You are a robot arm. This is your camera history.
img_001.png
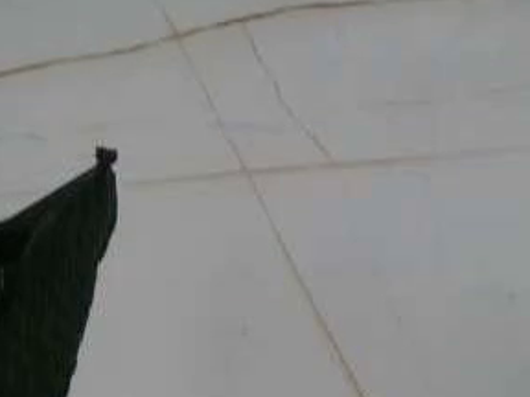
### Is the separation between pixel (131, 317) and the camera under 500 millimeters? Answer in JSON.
{"answer": true}

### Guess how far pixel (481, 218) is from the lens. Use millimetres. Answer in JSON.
{"answer_mm": 293}

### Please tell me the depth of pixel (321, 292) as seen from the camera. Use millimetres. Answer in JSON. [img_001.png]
{"answer_mm": 289}

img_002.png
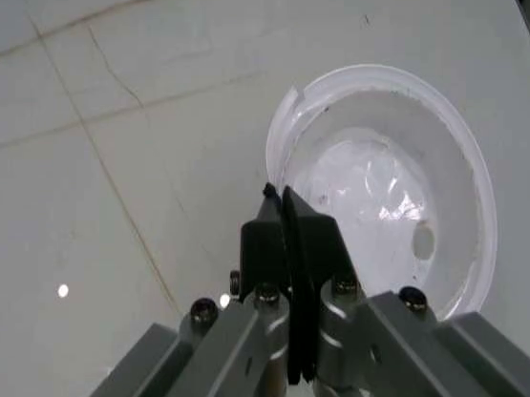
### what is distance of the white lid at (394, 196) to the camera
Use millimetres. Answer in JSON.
{"answer_mm": 172}

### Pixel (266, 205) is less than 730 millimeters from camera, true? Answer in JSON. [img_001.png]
{"answer": true}

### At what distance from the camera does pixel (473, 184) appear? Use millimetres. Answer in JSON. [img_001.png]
{"answer_mm": 305}

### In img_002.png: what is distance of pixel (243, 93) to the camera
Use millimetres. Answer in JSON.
{"answer_mm": 229}

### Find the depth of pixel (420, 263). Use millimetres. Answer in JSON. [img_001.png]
{"answer_mm": 286}

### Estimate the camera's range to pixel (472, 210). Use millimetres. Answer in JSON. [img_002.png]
{"answer_mm": 159}

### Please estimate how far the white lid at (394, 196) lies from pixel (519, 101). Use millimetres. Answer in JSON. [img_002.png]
{"answer_mm": 103}

